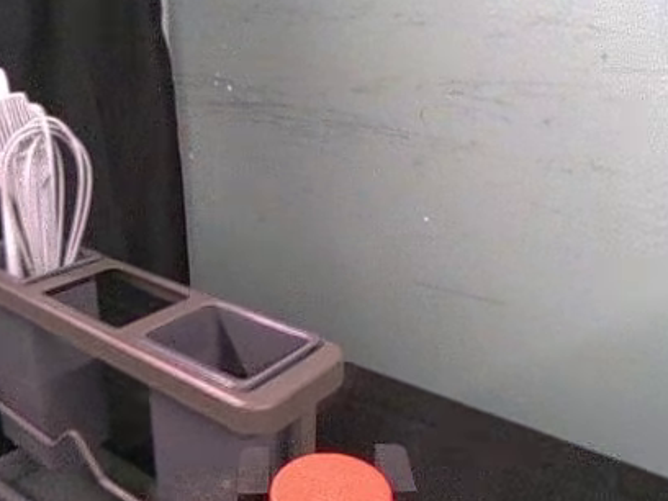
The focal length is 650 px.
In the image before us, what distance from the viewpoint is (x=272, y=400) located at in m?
0.235

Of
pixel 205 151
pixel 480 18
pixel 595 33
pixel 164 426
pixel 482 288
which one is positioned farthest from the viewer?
pixel 205 151

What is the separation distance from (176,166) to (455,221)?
18.03 inches

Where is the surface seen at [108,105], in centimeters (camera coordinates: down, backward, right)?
(-21.9, -94.0, -34.0)

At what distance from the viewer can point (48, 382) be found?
0.350m

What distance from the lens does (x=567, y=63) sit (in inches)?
26.83

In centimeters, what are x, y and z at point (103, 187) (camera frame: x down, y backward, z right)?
(-10.1, -100.3, -36.9)

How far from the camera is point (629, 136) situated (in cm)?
67.4

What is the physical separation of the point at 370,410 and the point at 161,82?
25.74 inches

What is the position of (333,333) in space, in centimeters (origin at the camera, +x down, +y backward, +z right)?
(12.3, -97.0, -0.3)

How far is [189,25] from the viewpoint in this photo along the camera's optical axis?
933 millimetres

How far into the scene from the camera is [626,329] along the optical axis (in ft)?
2.421

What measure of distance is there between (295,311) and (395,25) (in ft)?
1.475

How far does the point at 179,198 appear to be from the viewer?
3.372ft

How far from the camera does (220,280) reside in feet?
3.494

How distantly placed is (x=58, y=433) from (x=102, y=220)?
716 millimetres

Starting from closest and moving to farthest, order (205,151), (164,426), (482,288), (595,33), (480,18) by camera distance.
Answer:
(164,426) < (595,33) < (480,18) < (482,288) < (205,151)

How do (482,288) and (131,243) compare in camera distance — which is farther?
(131,243)

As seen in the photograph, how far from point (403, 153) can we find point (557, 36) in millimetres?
221

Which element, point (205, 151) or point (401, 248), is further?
point (205, 151)

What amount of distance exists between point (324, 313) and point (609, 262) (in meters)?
0.402

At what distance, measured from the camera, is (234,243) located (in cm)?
102.1

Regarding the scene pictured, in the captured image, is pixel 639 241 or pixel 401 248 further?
pixel 401 248
